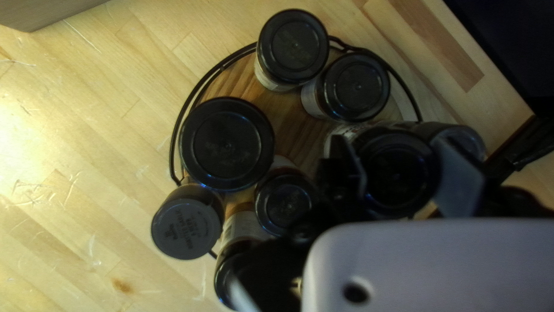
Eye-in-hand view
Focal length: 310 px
At what distance from the camera does the point at (407,186) appear? (Unit: centimeters) 15.8
What's the distance from my viewpoint to the point at (217,64)? (Unit: centimeters) 29.4
Depth reading at the point at (424,228)? (Unit: centimeters) 7.9
Is the point at (301,74) more than 11 centimeters from where the picture was taken? Return a boolean. true
The point at (518,177) is how far from the camera? (Unit: centimeters) 35.5
distance from camera to the point at (105,237)? (Unit: centimeters) 32.2
